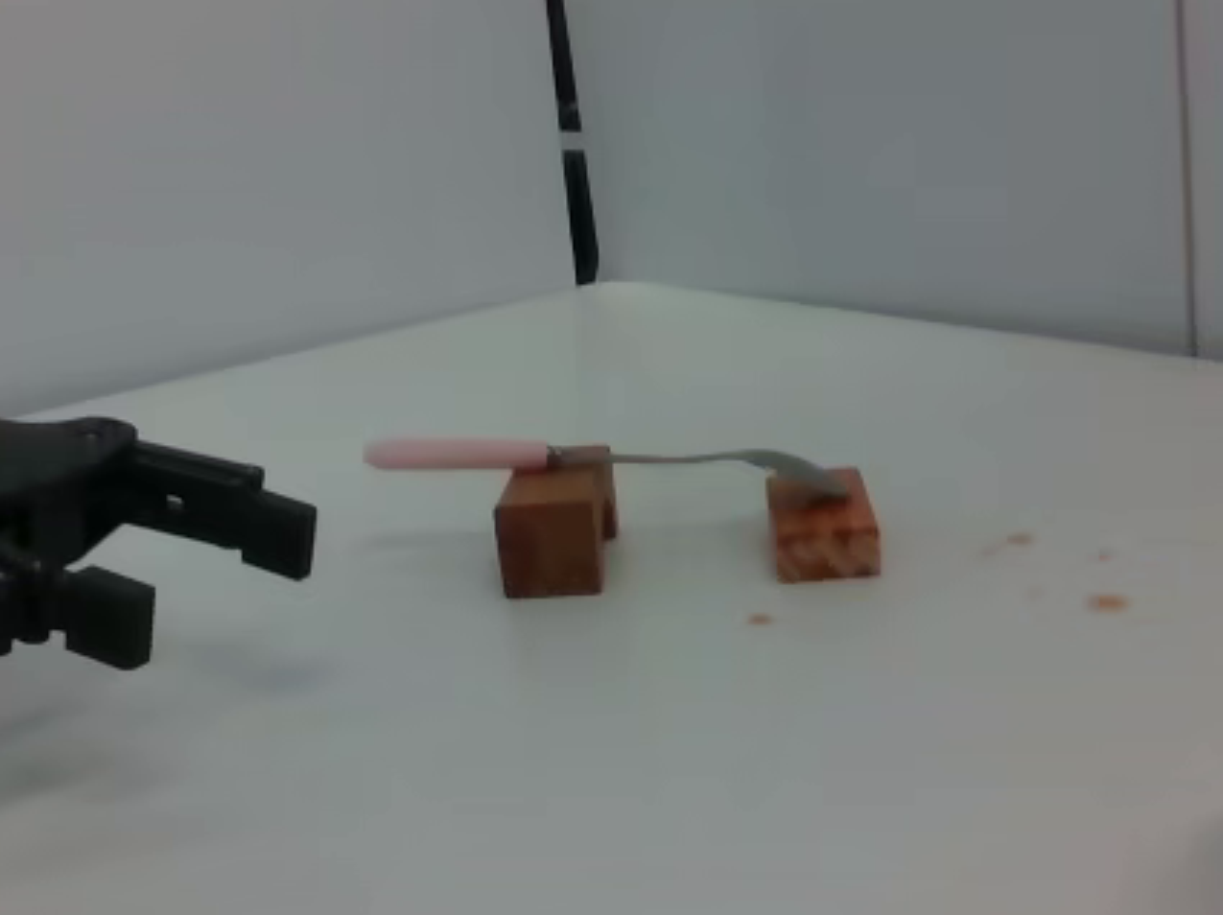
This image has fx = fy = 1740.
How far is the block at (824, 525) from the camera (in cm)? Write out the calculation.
Actual size ≈ 3.1 cm
Endpoints: (773, 530), (877, 521)
Size in pixels = √((877 − 773)² + (530 − 521)²) = 104 px
Depth = focal length × actual size ÷ size in pixels = 1740 × 3.1 ÷ 104 = 51.9 cm
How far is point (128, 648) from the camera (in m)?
0.435
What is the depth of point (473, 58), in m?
1.027
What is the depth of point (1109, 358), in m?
0.743
